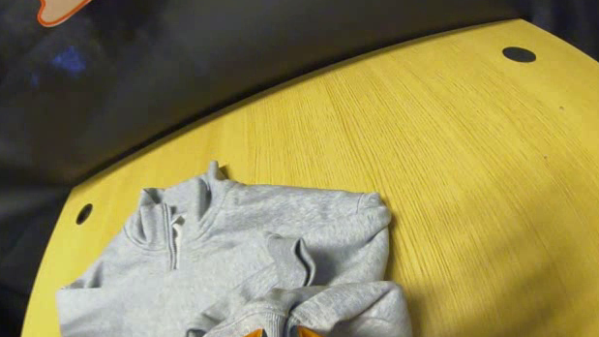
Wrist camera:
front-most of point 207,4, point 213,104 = point 207,4
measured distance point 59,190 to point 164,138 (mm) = 301
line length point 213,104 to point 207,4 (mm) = 221
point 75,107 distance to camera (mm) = 406
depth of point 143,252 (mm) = 349
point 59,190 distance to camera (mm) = 553
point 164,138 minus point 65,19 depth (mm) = 288
